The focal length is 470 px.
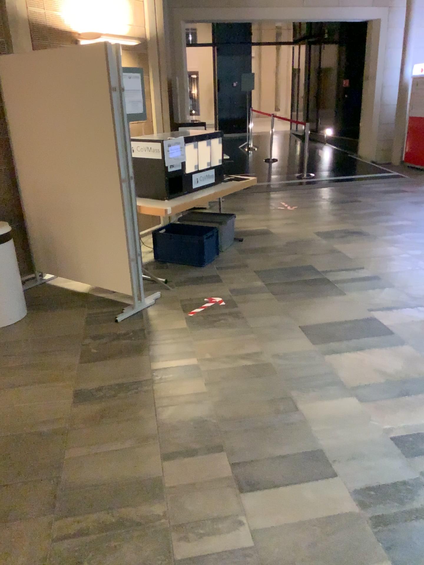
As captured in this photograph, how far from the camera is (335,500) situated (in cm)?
191

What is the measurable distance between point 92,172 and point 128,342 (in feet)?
4.26

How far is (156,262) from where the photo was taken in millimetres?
4824

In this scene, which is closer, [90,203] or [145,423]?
[145,423]

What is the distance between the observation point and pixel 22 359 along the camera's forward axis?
3096 mm

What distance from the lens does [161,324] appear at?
11.5 ft

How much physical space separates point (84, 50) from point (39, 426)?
7.95 feet

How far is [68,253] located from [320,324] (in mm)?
2167

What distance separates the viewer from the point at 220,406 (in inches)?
100

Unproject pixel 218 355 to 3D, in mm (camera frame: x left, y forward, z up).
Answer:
(-49, 3059, -517)

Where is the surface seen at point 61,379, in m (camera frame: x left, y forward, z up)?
(0.91, 2.85, -0.63)

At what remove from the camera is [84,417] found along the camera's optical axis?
2496mm

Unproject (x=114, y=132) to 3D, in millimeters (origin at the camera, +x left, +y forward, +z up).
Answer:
(666, 3236, 996)

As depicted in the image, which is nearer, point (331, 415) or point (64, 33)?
point (331, 415)

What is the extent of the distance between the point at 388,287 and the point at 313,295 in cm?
68

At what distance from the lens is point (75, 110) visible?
3400 millimetres

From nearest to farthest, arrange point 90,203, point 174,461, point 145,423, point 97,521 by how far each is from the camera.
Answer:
1. point 97,521
2. point 174,461
3. point 145,423
4. point 90,203

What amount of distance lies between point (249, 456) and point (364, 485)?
0.51 metres

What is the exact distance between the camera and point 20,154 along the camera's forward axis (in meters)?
3.91

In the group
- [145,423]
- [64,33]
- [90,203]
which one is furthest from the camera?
[64,33]

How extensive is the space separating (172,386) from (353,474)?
1.12 m

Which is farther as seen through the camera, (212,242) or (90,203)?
(212,242)

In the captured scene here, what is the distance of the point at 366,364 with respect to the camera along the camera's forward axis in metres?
2.88
